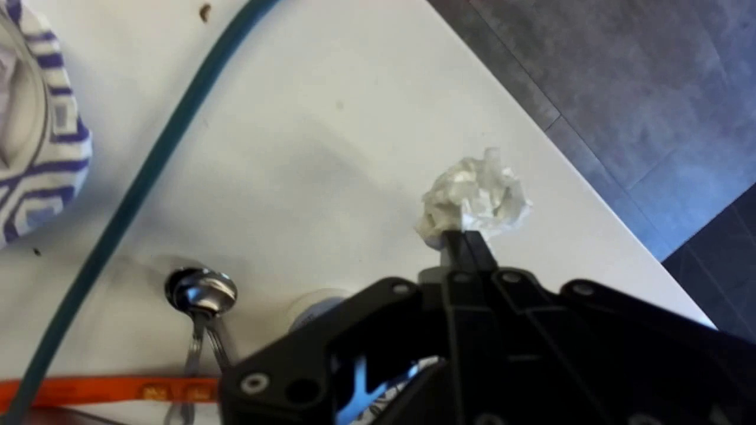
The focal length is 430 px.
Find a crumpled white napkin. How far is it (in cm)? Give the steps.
Location: (479, 192)
Opposite edges: (416, 229), (517, 178)
Size in pixels = sqrt((517 - 416)^2 + (229 - 178)^2) = 113 px
Actual size ≈ 4.5 cm
Depth = focal length * actual size / size in pixels = 430 * 4.5 / 113 = 17.1 cm
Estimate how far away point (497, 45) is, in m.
1.052
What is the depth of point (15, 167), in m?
0.203
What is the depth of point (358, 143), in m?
0.253
